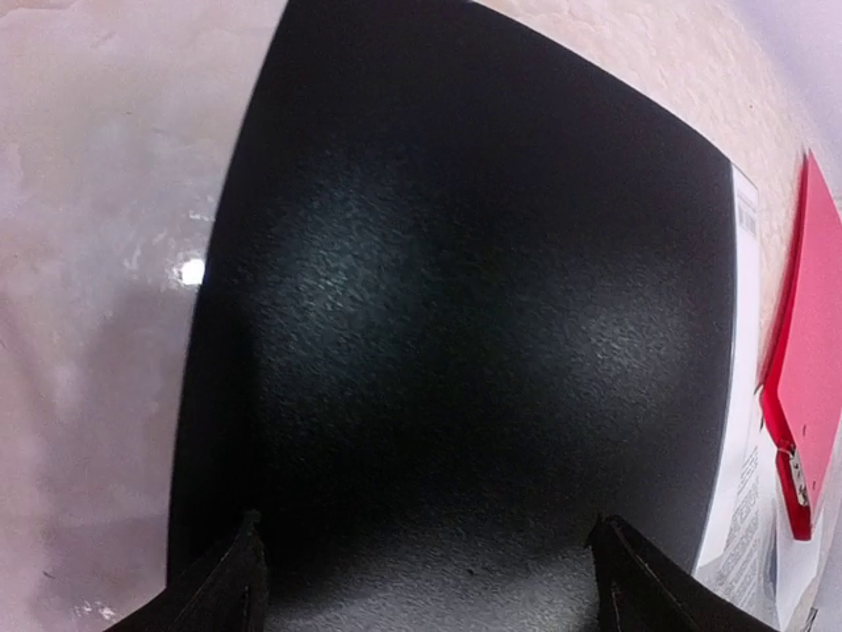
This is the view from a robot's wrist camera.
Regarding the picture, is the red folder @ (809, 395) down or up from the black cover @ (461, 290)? down
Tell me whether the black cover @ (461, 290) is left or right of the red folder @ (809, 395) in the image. left
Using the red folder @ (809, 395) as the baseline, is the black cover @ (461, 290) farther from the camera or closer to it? closer
